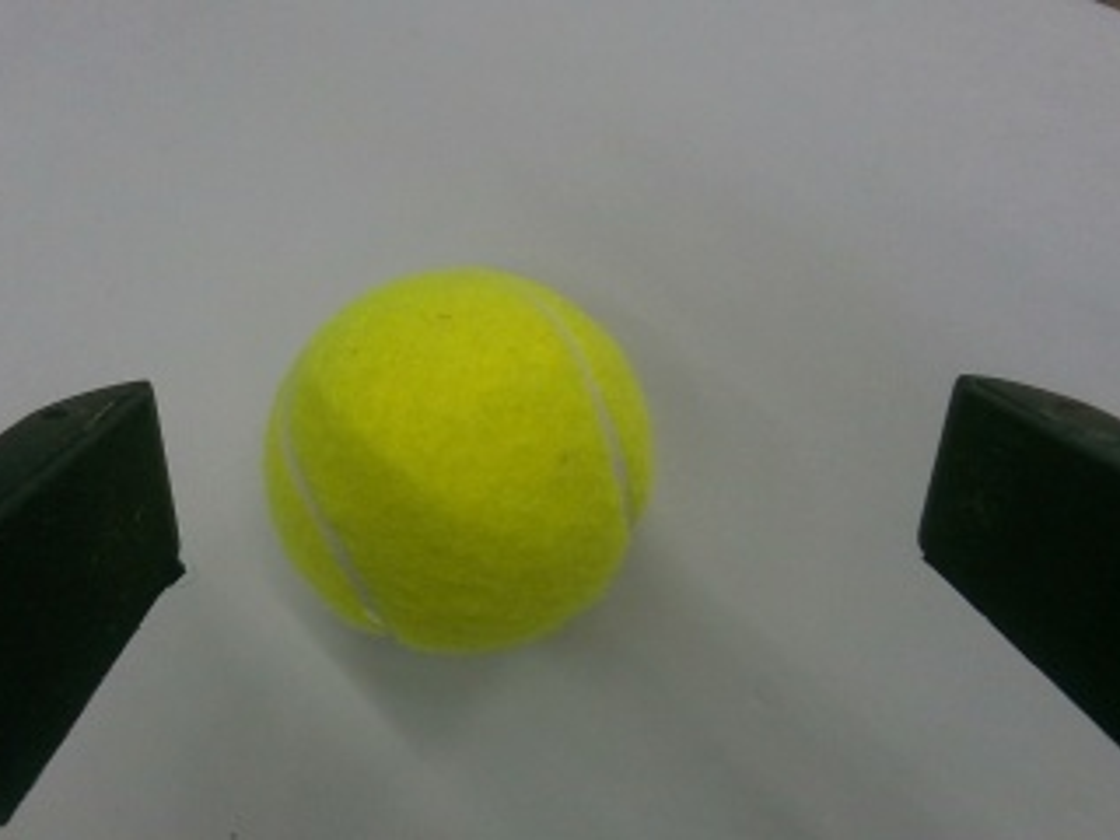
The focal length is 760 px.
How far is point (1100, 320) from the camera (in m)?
0.174
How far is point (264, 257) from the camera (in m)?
0.203
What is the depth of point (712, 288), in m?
0.188
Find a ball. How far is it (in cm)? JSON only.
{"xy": [463, 460], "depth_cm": 10.6}
